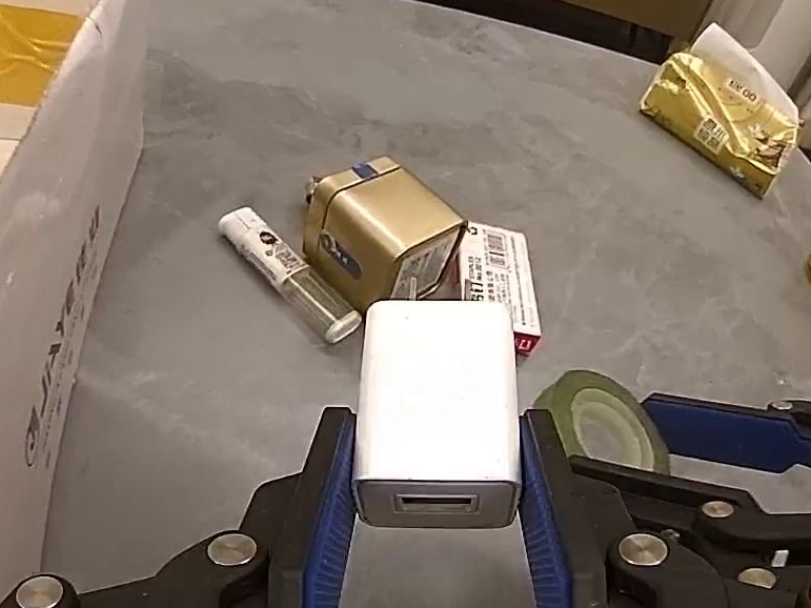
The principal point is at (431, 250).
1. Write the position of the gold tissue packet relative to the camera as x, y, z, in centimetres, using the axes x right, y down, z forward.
(24.3, -12.0, 49.3)
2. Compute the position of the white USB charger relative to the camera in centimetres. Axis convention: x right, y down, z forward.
(0.0, 2.6, 11.5)
